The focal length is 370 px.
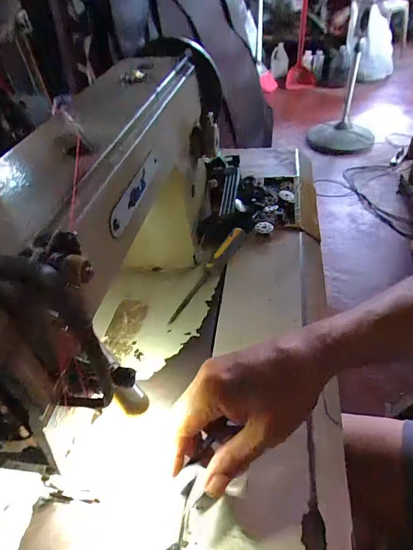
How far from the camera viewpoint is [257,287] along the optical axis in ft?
1.710

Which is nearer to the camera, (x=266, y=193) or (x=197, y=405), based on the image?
(x=197, y=405)

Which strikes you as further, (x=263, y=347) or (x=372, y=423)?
(x=372, y=423)

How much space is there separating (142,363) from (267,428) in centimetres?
16.8

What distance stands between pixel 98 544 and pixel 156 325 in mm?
203

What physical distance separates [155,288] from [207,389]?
0.221m

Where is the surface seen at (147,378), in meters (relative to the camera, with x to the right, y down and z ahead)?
(-0.058, 0.102, 0.363)

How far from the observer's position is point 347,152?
2.283 metres

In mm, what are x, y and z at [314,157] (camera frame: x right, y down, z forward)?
(637, -699, 2171)

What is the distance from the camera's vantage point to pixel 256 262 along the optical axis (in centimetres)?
51.5

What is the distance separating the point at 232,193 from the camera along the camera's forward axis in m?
0.532

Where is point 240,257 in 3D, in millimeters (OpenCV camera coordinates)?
(48, -24, 508)

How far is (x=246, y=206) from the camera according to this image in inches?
21.53

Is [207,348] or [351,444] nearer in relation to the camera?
[207,348]

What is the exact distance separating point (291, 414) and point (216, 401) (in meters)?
0.053

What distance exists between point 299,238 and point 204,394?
32.8 centimetres

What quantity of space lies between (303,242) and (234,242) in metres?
0.102

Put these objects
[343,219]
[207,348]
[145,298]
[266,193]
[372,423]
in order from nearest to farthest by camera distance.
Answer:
1. [207,348]
2. [145,298]
3. [372,423]
4. [266,193]
5. [343,219]

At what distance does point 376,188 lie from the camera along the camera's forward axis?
2.018 metres

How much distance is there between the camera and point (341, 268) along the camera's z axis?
1553 mm

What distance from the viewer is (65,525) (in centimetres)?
27.3

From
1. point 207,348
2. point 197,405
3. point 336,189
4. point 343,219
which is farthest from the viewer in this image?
point 336,189

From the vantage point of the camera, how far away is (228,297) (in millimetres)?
518
